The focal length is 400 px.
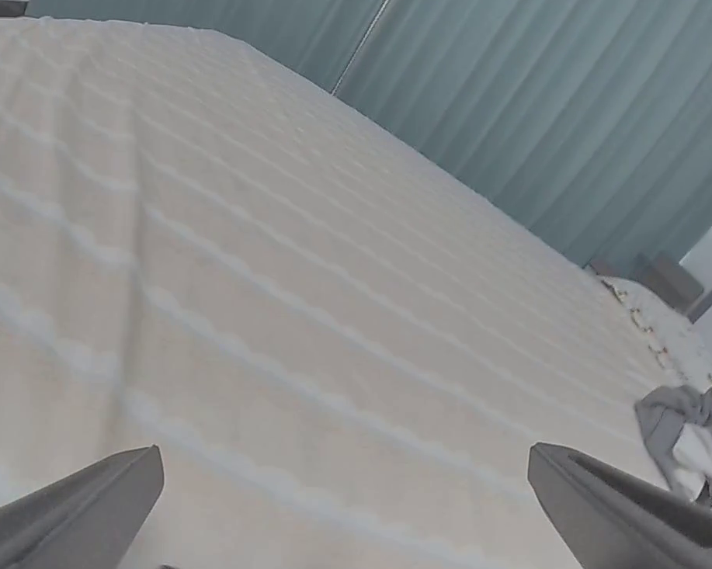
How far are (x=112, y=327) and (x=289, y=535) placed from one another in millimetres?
153

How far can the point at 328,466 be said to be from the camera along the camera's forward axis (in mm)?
237

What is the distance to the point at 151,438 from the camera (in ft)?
0.61

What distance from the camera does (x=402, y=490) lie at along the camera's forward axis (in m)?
0.25

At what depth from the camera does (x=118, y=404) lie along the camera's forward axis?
0.614 feet

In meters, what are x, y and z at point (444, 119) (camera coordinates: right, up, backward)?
(0.344, 0.631, -1.456)

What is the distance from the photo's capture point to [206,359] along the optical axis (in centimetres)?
24.4

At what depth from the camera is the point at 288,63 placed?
1.42m

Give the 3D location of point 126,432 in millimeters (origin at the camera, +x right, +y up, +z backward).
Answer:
(-115, -77, -181)

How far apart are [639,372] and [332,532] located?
0.89m

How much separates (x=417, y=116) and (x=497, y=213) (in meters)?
0.56

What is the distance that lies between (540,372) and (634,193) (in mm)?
1448

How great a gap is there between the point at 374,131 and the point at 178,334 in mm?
964

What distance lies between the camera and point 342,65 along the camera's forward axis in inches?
55.24

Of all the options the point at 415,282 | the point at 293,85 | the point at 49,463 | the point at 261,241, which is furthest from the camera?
the point at 293,85

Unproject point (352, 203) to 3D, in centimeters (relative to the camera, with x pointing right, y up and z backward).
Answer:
(-0.4, 11.5, -56.8)

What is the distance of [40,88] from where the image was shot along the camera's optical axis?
338mm

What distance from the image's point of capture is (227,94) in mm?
641

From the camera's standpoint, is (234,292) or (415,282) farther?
(415,282)

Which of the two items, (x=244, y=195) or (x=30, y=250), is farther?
(x=244, y=195)

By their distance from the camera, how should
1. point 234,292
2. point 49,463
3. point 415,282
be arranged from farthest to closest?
1. point 415,282
2. point 234,292
3. point 49,463

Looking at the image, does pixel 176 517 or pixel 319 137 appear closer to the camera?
pixel 176 517

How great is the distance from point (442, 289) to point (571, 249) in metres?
1.42
